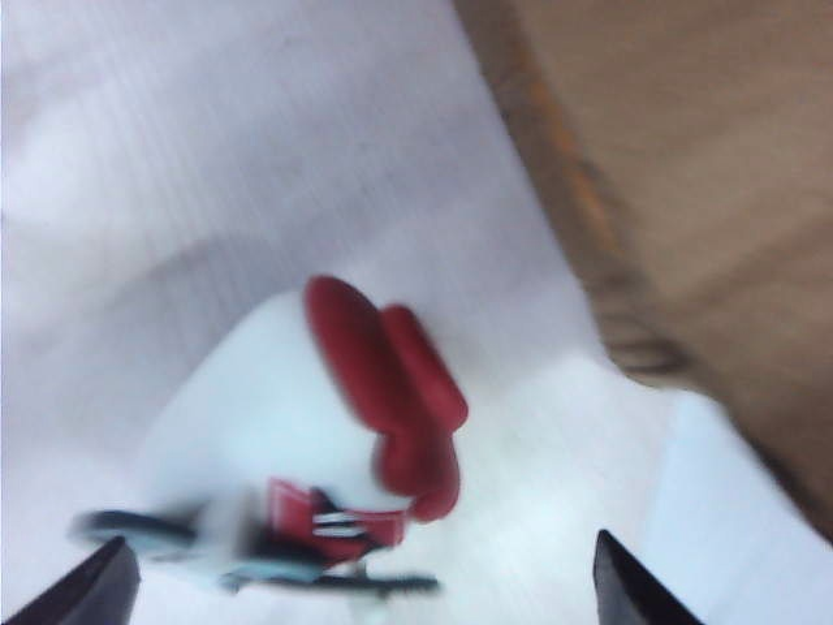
Is the doll located at column 306, row 443 inside 1 cm of the manipulator's finger tips?
(A) No
(B) Yes
A
